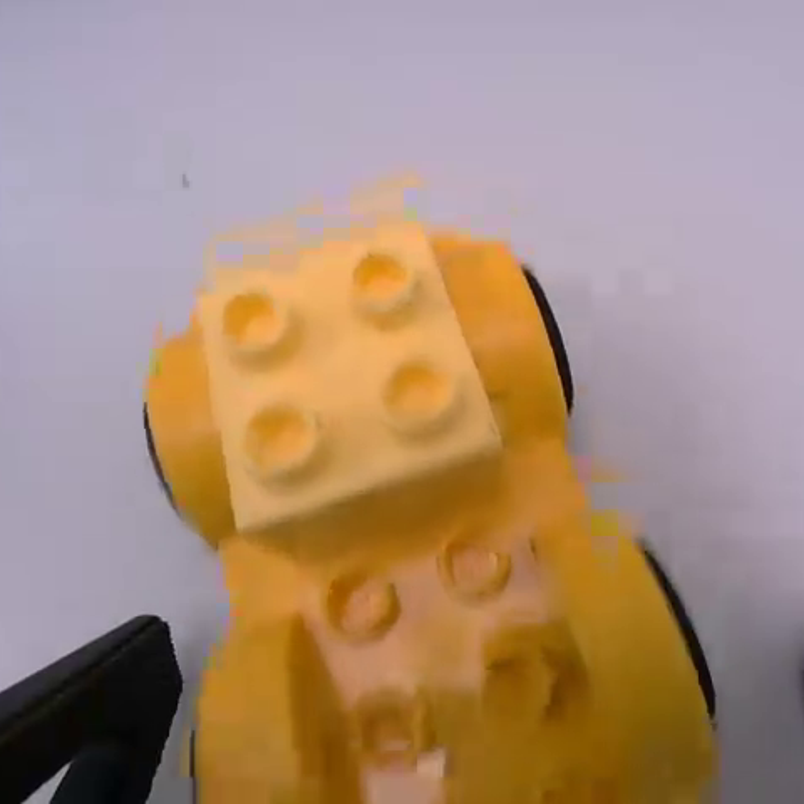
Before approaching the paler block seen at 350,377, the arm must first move 0.7 inches to the left and 1.6 inches up.
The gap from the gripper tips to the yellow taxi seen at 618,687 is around 1.1 inches.
